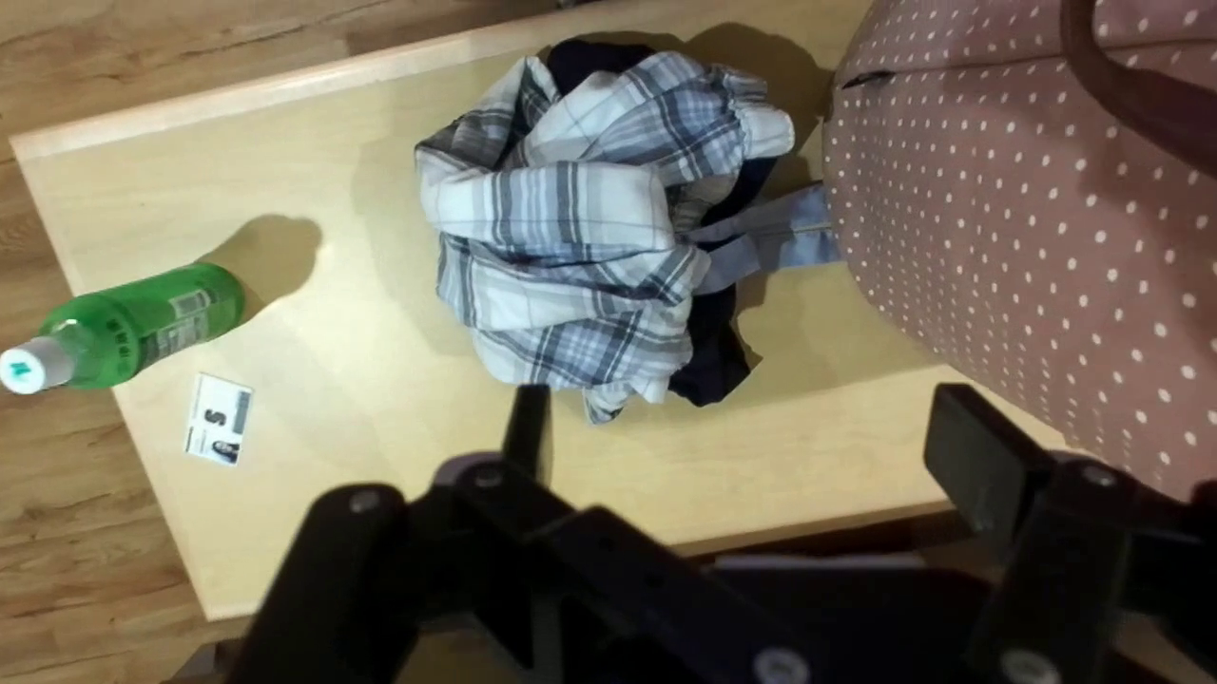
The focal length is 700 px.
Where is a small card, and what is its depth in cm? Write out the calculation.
Location: (219, 419)
Edges: (189, 414), (244, 426)
Span in pixels = sqrt((244 - 189)**2 + (426 - 414)**2) = 56 px
Real span ~ 5.2 cm
Depth = focal length * real span / span in pixels = 700 * 5.2 / 56 = 65.0 cm
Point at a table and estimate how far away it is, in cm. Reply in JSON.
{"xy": [281, 488], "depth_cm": 68.4}
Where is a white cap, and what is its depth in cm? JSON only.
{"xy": [34, 365], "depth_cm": 43.3}
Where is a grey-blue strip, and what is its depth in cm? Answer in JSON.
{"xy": [785, 228], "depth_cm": 59.7}
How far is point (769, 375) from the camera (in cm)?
63.6
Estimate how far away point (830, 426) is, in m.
0.65
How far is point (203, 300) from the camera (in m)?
0.57
